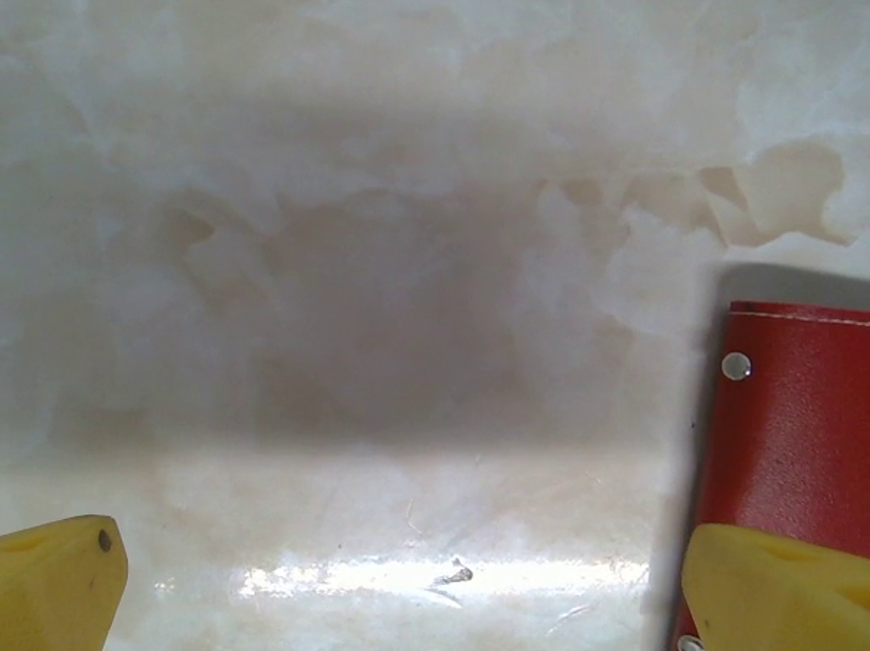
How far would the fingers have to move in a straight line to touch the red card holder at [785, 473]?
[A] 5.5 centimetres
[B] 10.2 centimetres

B

